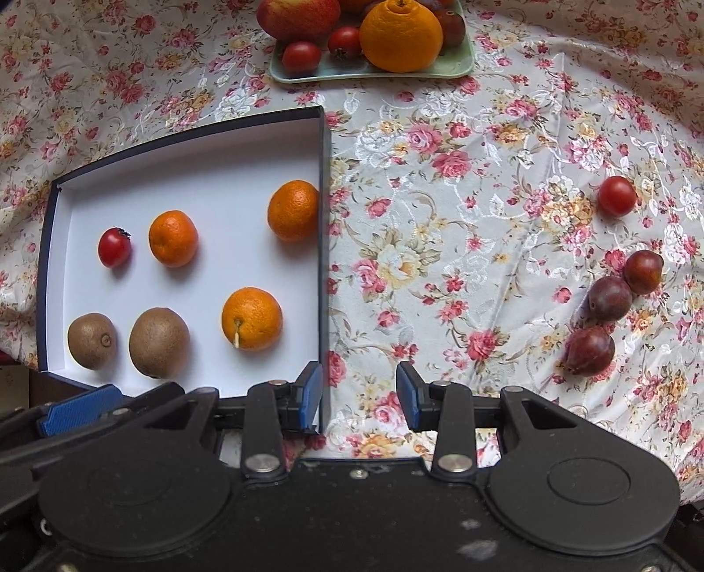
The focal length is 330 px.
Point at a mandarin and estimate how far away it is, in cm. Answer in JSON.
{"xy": [253, 320], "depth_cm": 19.3}
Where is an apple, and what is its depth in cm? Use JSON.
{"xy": [287, 20], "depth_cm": 20.0}
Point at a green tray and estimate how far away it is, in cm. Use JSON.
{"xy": [456, 62], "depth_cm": 23.3}
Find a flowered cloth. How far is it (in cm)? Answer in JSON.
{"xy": [470, 239], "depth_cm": 21.8}
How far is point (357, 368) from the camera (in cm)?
21.7
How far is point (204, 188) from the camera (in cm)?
23.7
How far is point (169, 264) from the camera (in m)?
0.21
